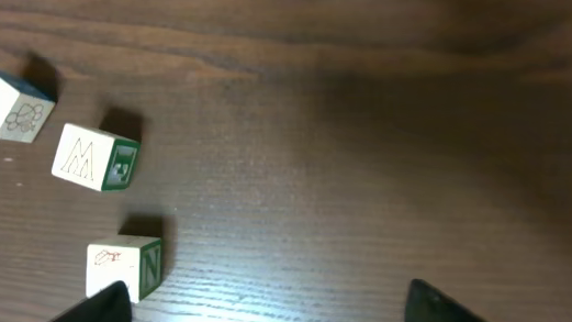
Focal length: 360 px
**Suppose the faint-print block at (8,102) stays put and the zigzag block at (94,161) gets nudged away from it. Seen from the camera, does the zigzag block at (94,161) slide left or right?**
right

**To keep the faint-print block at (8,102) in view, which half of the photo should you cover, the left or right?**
right

